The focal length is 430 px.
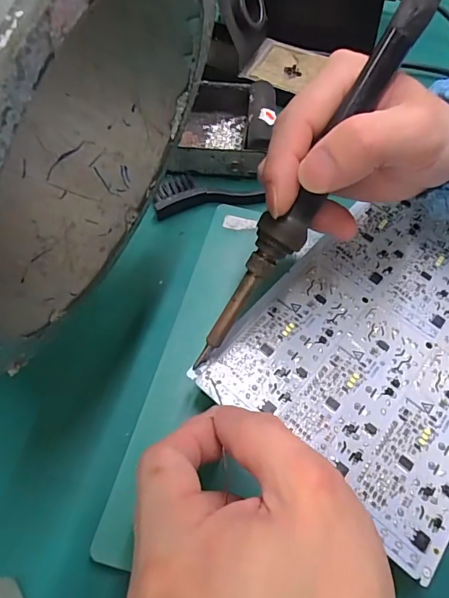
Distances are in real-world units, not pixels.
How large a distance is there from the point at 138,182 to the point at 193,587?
0.195 meters

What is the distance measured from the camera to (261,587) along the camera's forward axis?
0.123 metres

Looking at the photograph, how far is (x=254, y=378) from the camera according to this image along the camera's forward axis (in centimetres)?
21.6

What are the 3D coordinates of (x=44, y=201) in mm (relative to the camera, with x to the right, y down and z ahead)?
(-92, -50, 224)

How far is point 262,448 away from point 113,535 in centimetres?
10.0

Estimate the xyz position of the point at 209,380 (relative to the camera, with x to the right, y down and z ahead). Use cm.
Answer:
(-0.7, 4.0, 21.4)

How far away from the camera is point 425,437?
0.679 ft

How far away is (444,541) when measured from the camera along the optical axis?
0.184 metres

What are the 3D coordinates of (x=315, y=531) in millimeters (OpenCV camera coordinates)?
(28, 71, 131)

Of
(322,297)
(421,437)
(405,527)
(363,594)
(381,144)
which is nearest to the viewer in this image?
(363,594)

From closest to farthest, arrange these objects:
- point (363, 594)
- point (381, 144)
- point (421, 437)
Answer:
point (363, 594), point (381, 144), point (421, 437)

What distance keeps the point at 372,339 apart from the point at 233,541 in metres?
0.139

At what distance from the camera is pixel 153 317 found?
270mm

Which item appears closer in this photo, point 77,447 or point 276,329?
point 276,329

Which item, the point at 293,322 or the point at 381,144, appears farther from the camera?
the point at 293,322

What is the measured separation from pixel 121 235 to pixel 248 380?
0.356 feet

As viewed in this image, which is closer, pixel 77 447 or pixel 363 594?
pixel 363 594

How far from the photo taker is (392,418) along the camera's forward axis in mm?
211

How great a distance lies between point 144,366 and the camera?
10.51 inches

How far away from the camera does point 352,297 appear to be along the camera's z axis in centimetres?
24.5

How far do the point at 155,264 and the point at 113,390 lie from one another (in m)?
0.083

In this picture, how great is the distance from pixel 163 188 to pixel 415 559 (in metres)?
0.258

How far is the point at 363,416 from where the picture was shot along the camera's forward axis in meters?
0.211
